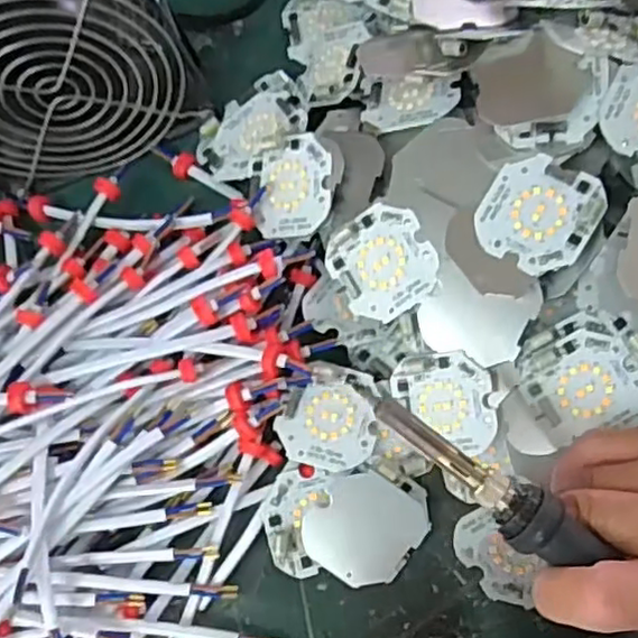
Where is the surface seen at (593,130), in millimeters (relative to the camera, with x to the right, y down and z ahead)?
(115, -77, 298)

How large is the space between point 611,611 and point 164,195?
0.985 ft

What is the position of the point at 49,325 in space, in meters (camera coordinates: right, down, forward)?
(-0.120, 0.006, 0.356)

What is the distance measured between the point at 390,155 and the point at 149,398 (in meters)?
0.156

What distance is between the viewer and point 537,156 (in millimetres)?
306

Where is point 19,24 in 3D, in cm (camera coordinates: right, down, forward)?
(-12.0, -11.8, 34.2)

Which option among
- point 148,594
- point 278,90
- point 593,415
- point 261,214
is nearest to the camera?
point 593,415

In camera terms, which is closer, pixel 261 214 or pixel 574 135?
pixel 574 135

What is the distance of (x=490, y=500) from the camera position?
0.230 m

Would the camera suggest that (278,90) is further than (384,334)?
Yes

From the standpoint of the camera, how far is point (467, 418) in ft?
1.006

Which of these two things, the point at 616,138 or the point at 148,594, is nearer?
the point at 616,138

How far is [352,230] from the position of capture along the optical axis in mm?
334

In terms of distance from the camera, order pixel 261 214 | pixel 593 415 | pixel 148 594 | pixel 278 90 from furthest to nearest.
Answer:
1. pixel 278 90
2. pixel 261 214
3. pixel 148 594
4. pixel 593 415

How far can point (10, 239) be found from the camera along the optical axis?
0.412 metres

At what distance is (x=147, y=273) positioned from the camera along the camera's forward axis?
0.366 metres

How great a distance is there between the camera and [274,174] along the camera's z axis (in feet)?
1.195

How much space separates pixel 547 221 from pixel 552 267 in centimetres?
1.9

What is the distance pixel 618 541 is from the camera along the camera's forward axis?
0.225 m

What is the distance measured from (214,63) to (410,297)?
193mm

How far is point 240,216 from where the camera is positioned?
1.175 feet

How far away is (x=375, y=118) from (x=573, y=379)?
154 millimetres

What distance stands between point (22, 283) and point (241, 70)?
16.2 cm
